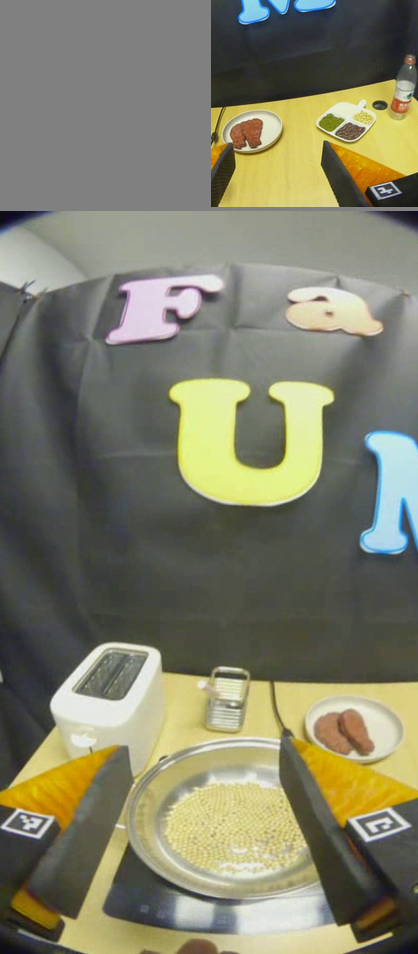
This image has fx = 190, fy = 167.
[request] For the point at <252, 45> and the point at <326, 168>, which is farther from the camera?
[reply] point at <252, 45>
[request] Distance between the point at <378, 175> and the bottle at <403, 88> please
[centimetres] Roughly is fine. Number only.
[reply] 45
[request] Is the point at <378, 175> further away from the camera than the bottle at <403, 88>?
[reply] No.
